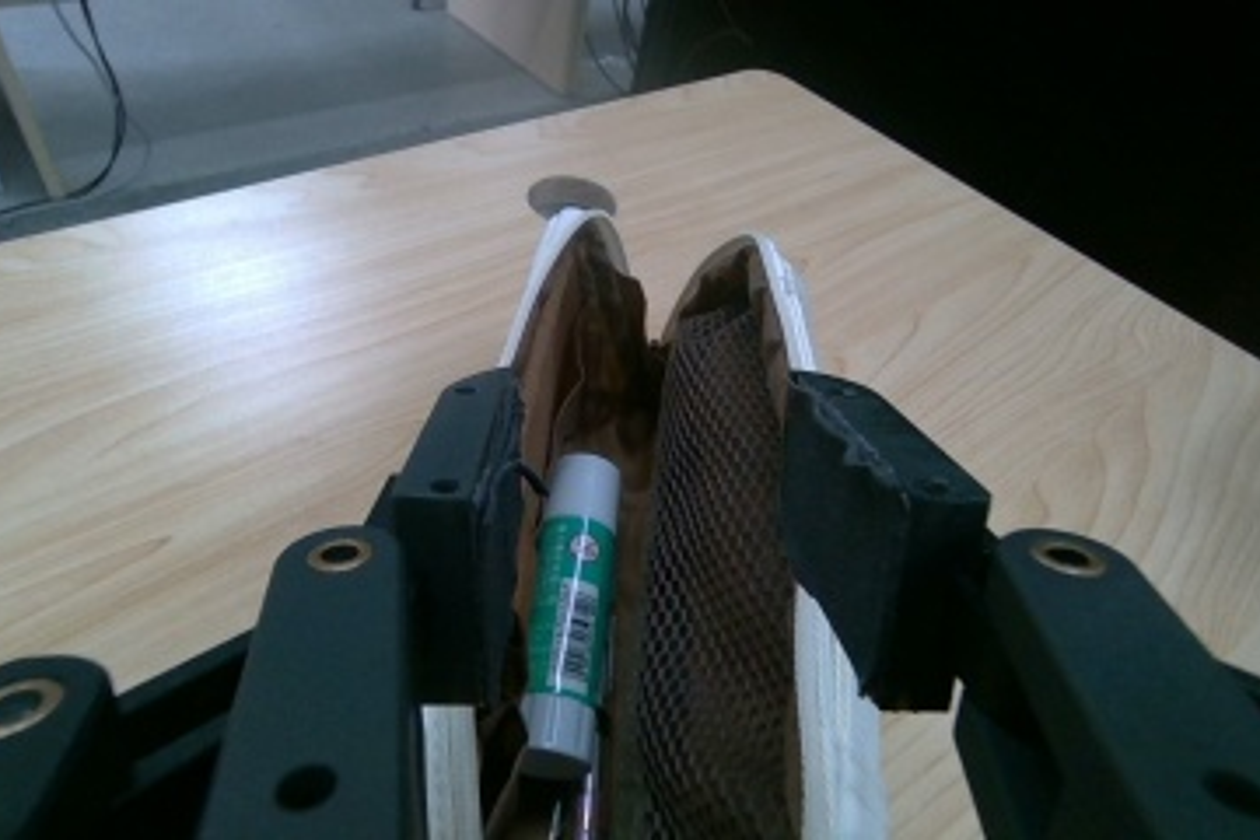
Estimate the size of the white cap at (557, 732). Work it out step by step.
True size ≈ 2.0 cm
Opposite edges: (555, 779), (559, 699)
Size in pixels = √((559 − 555)² + (779 − 699)²) = 80 px
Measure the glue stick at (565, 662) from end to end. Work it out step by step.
True size ≈ 9.7 cm
Opposite edges: (555, 779), (585, 455)
Size in pixels = √((585 − 555)² + (779 − 455)²) = 325 px
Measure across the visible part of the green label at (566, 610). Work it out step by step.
True size ≈ 2.1 cm
Opposite edges: (534, 608), (607, 613)
Size in pixels = √((607 − 534)² + (613 − 608)²) = 73 px
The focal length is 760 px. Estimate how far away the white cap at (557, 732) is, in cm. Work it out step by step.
Distance from the camera = focal length × true size / size in pixels = 760 × 2.0 / 80 = 19.0 cm
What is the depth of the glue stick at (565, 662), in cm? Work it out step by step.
Distance from the camera = focal length × true size / size in pixels = 760 × 9.7 / 325 = 22.7 cm
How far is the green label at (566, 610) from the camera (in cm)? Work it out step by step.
Distance from the camera = focal length × true size / size in pixels = 760 × 2.1 / 73 = 21.9 cm
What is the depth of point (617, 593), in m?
0.228
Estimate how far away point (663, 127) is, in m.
0.485
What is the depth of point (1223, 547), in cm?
30.9
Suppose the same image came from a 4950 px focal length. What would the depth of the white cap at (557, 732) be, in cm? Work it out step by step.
Distance from the camera = focal length × true size / size in pixels = 4950 × 2.0 / 80 = 123.8 cm
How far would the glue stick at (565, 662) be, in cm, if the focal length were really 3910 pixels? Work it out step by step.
Distance from the camera = focal length × true size / size in pixels = 3910 × 9.7 / 325 = 116.7 cm
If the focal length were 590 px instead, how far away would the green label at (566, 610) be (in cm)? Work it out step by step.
Distance from the camera = focal length × true size / size in pixels = 590 × 2.1 / 73 = 17.0 cm
